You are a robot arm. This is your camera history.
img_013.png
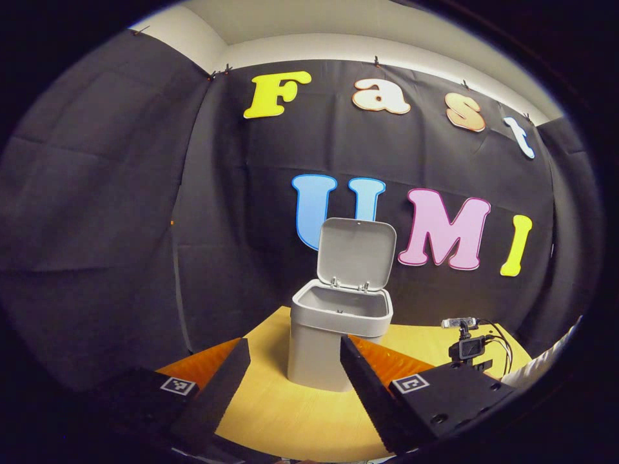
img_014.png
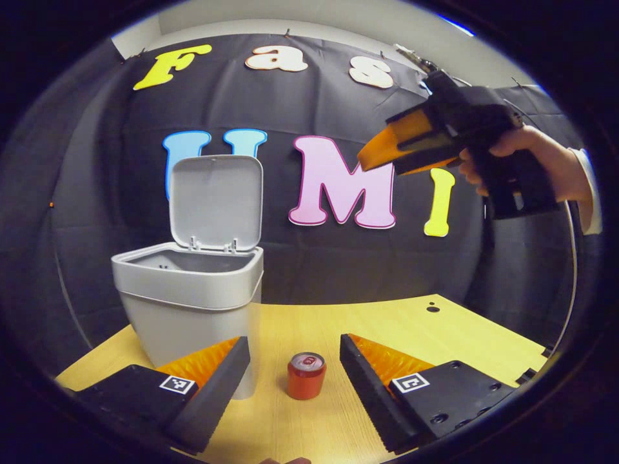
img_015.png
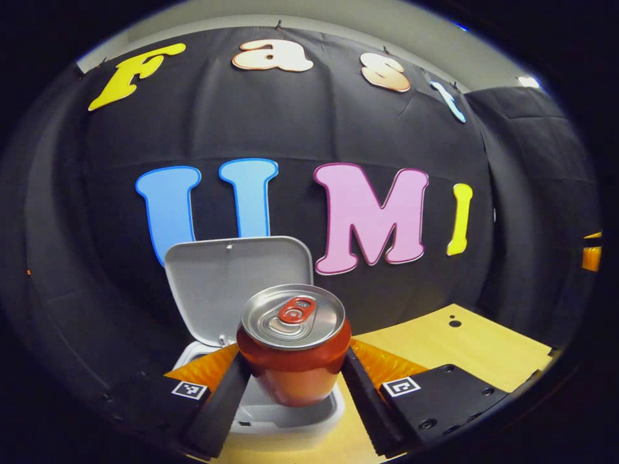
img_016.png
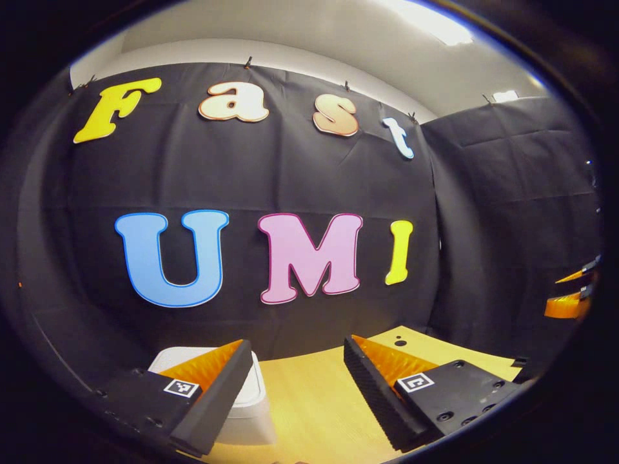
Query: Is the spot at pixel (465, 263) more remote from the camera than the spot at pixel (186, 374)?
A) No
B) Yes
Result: B
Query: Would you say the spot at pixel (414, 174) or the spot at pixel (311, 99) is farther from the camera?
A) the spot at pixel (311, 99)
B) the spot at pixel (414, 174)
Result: B
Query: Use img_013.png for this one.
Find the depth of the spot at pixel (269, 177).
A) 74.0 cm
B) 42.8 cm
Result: A
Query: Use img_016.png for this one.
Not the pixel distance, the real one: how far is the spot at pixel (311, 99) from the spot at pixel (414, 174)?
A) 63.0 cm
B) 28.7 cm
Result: A
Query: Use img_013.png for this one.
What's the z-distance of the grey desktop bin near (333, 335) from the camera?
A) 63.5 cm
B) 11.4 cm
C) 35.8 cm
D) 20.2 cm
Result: C
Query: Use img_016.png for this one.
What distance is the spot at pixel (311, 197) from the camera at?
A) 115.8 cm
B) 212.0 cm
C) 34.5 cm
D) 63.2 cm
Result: D
